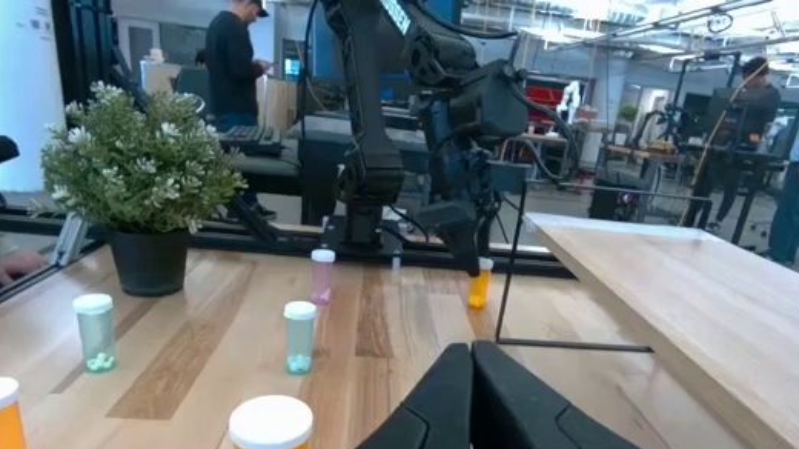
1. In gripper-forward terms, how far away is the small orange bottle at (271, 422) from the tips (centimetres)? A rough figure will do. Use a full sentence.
Along where the gripper points, the separation between its tips and the small orange bottle at (271, 422) is 13 centimetres.
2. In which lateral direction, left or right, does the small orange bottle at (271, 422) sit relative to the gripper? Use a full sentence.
From the hand's current position, the small orange bottle at (271, 422) is to the left.
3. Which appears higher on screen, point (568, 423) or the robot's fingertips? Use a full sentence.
The robot's fingertips are higher in the photo.
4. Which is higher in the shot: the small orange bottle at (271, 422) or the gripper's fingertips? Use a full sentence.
The gripper's fingertips are higher in the shot.
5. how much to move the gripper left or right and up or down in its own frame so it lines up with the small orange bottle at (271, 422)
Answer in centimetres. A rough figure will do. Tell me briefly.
You'd move 9 centimetres to the left and 11 centimetres down.
